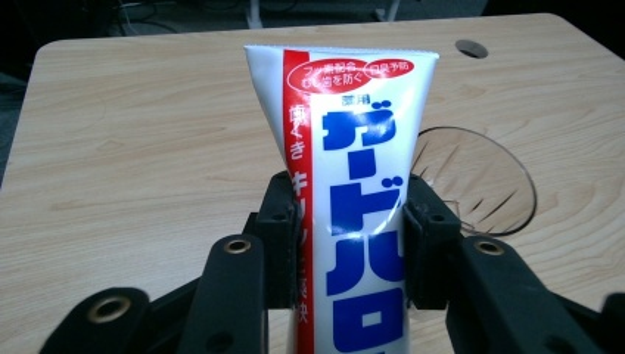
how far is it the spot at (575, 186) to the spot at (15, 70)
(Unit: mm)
1530 millimeters
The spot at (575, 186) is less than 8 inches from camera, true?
No
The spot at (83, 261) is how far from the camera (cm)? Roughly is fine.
23 centimeters
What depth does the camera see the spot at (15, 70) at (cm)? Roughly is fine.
108 centimeters
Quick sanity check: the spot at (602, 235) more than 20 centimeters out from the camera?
Yes
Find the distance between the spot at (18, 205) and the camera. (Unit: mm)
245 millimeters
